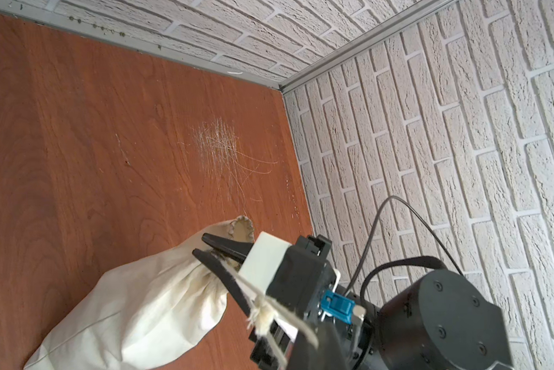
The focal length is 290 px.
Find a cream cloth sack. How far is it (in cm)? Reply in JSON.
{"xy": [153, 305], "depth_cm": 26.2}
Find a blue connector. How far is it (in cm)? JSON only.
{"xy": [345, 304], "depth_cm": 19.6}
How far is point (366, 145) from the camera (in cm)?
81.8
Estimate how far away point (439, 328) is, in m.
0.18
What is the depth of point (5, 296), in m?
0.34
